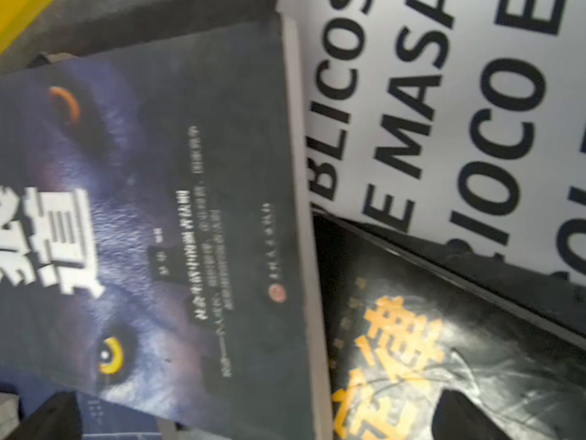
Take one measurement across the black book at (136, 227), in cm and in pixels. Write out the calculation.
Physical size ≈ 14.3 cm
Edge pixels: (100, 53), (176, 420)
Size in the image = sqrt((176 - 100)^2 + (420 - 53)^2) = 375 px
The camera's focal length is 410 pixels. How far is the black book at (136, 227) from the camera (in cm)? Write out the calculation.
Distance = focal length * physical size / size in the image = 410 * 14.3 / 375 = 15.6 cm
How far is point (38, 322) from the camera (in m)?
0.210
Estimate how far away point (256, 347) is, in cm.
14.7
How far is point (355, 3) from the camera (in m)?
0.131
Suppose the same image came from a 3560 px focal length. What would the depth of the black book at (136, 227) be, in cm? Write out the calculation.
Distance = focal length * physical size / size in the image = 3560 * 14.3 / 375 = 135.8 cm
